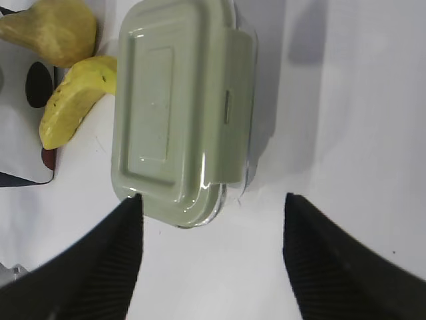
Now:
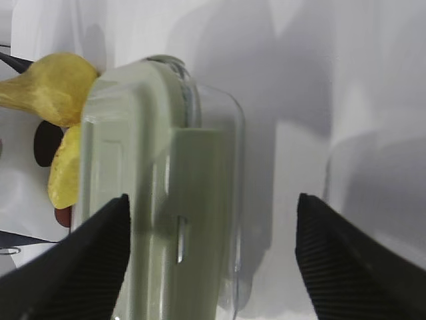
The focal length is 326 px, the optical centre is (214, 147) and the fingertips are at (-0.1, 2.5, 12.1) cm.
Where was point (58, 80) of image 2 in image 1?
[64, 18]
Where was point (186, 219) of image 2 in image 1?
[231, 95]
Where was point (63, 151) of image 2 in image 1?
[67, 85]
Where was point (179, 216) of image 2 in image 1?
[228, 91]
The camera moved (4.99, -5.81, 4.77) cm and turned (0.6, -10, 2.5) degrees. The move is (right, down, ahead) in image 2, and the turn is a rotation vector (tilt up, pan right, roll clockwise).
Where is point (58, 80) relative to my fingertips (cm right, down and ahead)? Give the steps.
In image 1: (64, 18)
Lens distortion: small
Without the rotation = (64, 18) rotated by (-0.6, 10, -2.5) degrees = (124, 35)
Shift in x = 124 - 58 = 66 px
Pixels from centre = 124 - 214 = -90 px
Depth = (focal length × move right - pixels from centre × move ahead) / shift = (326 × 4.99 - (-90) × 4.77) / 66 = (1626.74 - (-429.3)) / 66 = 2056.04 / 66 = 31.2 cm
Right of the camera = (x - centre x) × depth / focal length = (58 - 214) × 31.2 / 326 = -14.9 cm
Down from the camera = (y - centre y) × depth / focal length = (80 - 147) × 31.2 / 326 = -6.4 cm
From the fingertips = (right, down, depth) - fingertips = (-14.9, -6.4, 31.2) - (-0.1, 2.5, 12.1) = (-14.8, -8.9, 19.1) cm
Between the fingers? no
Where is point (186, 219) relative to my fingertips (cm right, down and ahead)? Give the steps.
In image 1: (231, 95)
Lens distortion: small
Without the rotation = (231, 95) rotated by (-0.6, 10, -2.5) degrees = (287, 95)
Shift in y = 95 - 219 = -124 px
Pixels from centre = 95 - 147 = -52 px
Depth = (focal length × move down - pixels from centre × move ahead) / shift = (326 × (-5.81) - (-52) × 4.77) / (-124) = (-1894.06 - (-248.04)) / (-124) = -1646.02 / (-124) = 13.3 cm
Right of the camera = (x - centre x) × depth / focal length = (186 - 214) × 13.3 / 326 = -1.1 cm
Down from the camera = (y - centre y) × depth / focal length = (219 - 147) × 13.3 / 326 = 2.9 cm
From the fingertips = (right, down, depth) - fingertips = (-1.1, 2.9, 13.3) - (-0.1, 2.5, 12.1) = (-1.0, 0.4, 1.2) cm
Between the fingers? maybe
